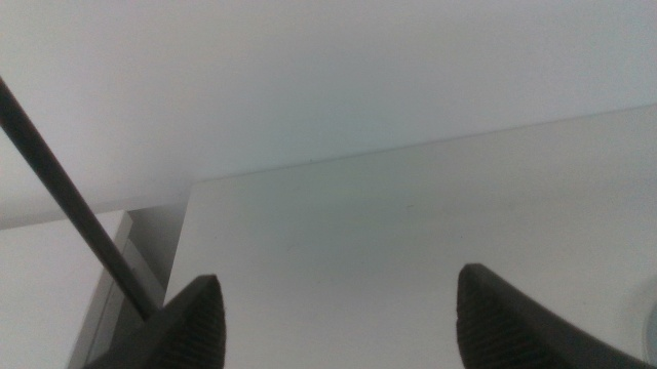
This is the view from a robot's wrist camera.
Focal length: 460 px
How far does the arm still need to advance before the fingertips are even with the dark pole? -> 0.231 m
teleop check: sideways distance from claw to the dark pole? -> 0.224 m to the left
